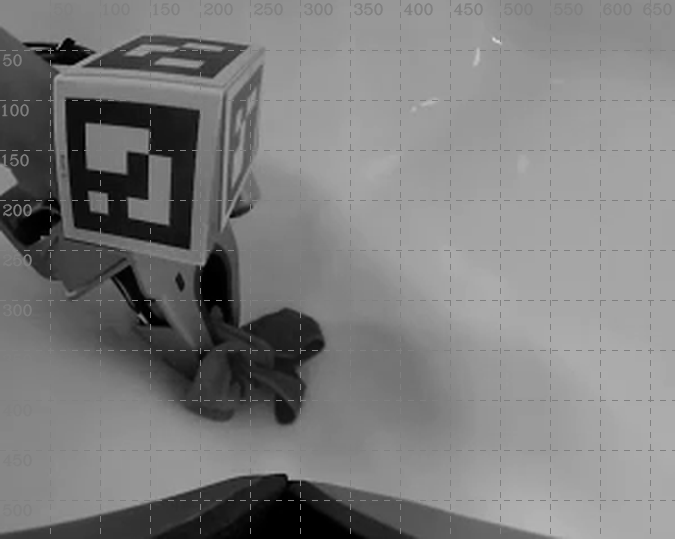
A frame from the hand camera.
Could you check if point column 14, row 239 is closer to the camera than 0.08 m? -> no
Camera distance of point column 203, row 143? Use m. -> 0.108
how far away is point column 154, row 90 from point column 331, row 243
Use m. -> 0.184
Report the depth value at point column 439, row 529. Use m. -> 0.065
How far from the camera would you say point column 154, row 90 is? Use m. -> 0.097
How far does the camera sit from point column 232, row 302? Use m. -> 0.220
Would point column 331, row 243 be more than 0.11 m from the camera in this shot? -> yes
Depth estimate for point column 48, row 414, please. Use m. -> 0.169
